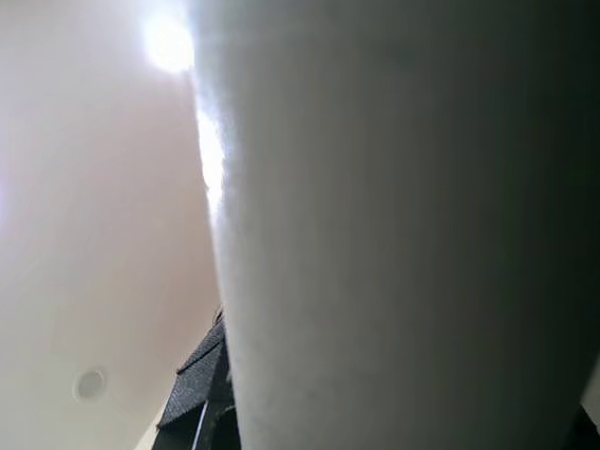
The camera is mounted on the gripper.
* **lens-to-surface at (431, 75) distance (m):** 0.042
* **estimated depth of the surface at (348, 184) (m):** 0.045
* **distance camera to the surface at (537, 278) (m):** 0.048
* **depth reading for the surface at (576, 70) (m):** 0.042
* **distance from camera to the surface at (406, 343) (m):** 0.050
